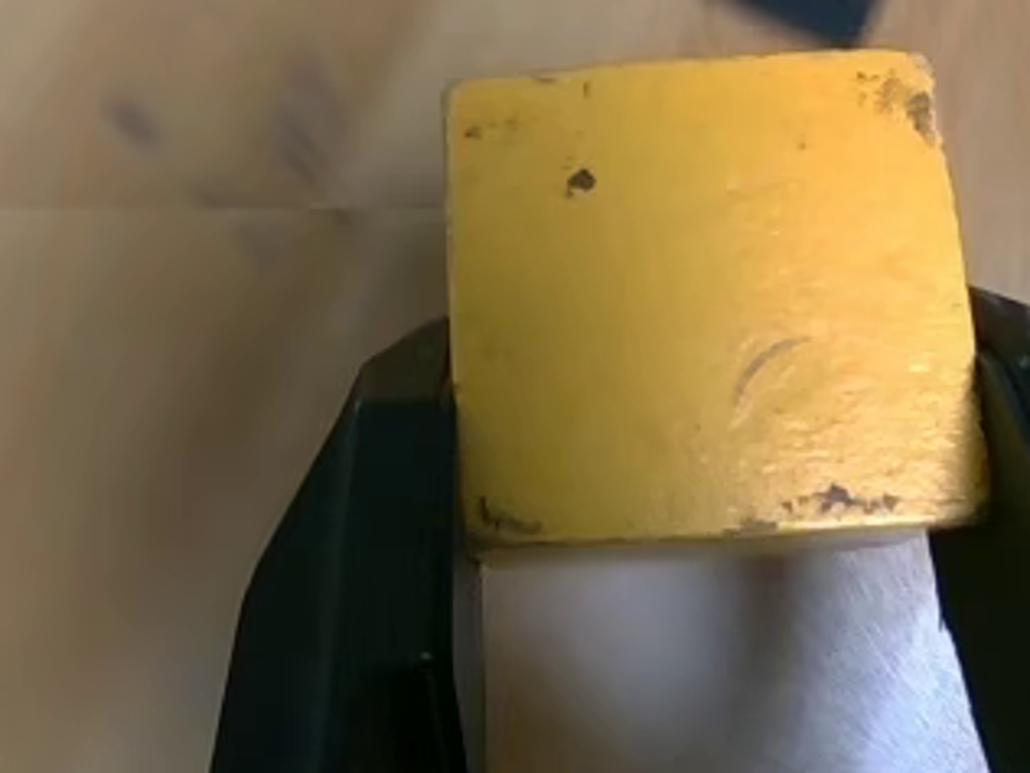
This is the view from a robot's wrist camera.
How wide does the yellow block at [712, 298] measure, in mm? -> Best guess: 41 mm.
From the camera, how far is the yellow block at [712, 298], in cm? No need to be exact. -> I'd estimate 10 cm.
